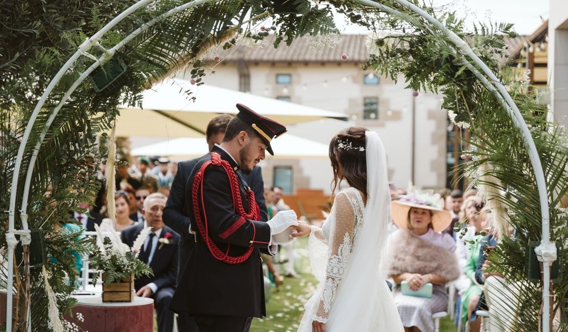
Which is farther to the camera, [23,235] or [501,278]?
[501,278]

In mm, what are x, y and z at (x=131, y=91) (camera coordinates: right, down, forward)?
(-891, -436, 3947)

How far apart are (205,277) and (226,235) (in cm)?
32

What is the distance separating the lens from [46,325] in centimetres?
401

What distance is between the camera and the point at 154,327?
798 cm

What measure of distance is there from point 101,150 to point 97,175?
19cm

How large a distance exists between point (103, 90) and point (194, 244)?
1.14 m

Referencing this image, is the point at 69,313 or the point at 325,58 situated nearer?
the point at 69,313

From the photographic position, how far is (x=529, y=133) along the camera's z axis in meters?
3.59

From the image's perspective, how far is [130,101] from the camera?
394cm

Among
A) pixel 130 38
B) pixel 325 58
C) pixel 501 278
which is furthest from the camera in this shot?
pixel 325 58

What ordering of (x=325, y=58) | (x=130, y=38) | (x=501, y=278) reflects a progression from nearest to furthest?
1. (x=130, y=38)
2. (x=501, y=278)
3. (x=325, y=58)

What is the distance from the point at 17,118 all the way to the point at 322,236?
201 centimetres

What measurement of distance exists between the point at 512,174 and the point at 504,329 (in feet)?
3.04

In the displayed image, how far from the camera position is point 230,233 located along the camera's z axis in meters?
3.77

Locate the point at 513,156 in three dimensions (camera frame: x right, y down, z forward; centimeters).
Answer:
(129, -5, 379)

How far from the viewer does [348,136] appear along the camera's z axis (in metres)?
3.85

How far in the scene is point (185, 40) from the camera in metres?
4.13

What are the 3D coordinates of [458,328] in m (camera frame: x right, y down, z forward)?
(1.75, 1.63, 6.77)

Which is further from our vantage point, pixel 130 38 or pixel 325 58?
pixel 325 58

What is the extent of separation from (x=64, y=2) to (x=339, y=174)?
2113 mm

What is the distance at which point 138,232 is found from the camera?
6500 mm

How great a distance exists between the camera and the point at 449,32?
3.61 m
